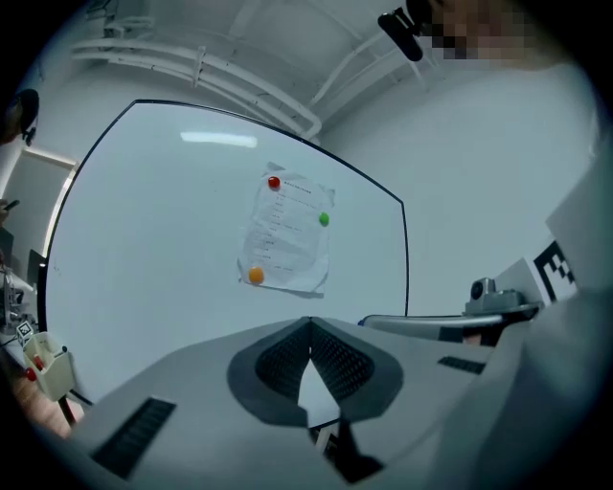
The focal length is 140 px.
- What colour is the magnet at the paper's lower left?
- Orange
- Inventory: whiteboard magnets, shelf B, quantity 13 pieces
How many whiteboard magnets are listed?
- The inventory lists 13 pieces.
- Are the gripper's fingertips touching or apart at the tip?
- Touching at the tip
- Measure the straight-line distance from the sheet at <284, 235> to the point at <250, 131>. (in centimetres) A rough figure will do.
- 32 centimetres.
- What's the z-distance of the sheet at <284, 235> from the camera, in centimetres? A rough figure will do.
- 32 centimetres.
- What's the additional depth of the point at <414, 194> compared with the point at <388, 202>, in centimetres? A rough figure will do.
- 14 centimetres.
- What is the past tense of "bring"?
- Brought
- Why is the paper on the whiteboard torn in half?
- The paper isn't torn in half; it is in one piece, though a bit wrinkled.
- What's the camera-distance offset of the point at <431, 225> beyond the point at <287, 296>, in centimetres? A rough figure will do.
- 29 centimetres.
